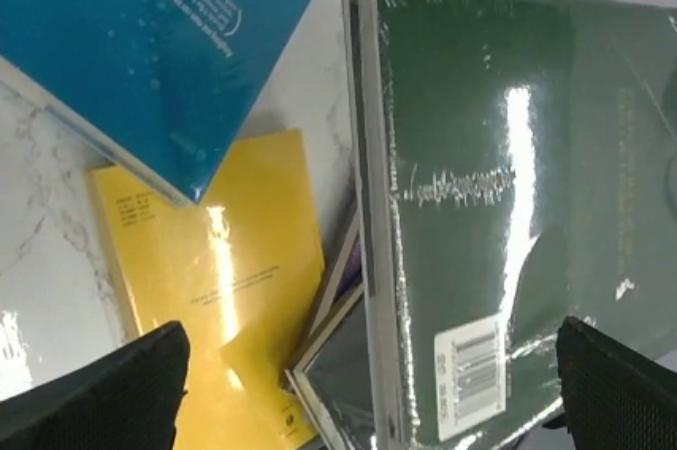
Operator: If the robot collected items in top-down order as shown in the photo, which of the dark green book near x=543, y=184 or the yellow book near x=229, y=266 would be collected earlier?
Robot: The dark green book
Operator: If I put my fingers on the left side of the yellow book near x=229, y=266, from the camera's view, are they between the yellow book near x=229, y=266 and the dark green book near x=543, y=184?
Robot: No
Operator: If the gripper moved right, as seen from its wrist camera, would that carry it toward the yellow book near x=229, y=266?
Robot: No
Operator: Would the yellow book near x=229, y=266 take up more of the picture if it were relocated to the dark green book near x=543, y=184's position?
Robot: Yes
